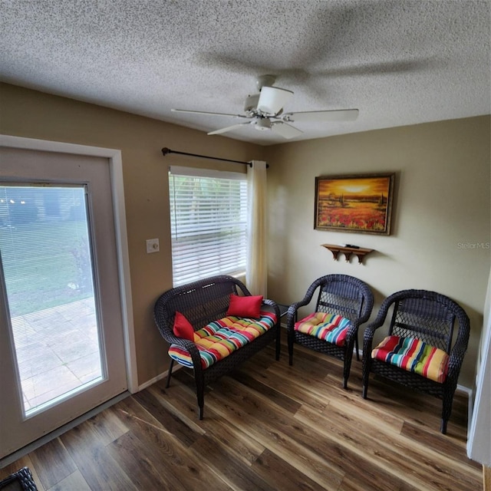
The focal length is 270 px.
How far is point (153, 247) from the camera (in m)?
2.490
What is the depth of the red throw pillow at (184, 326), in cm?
238.7
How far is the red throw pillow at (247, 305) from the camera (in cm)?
295.1
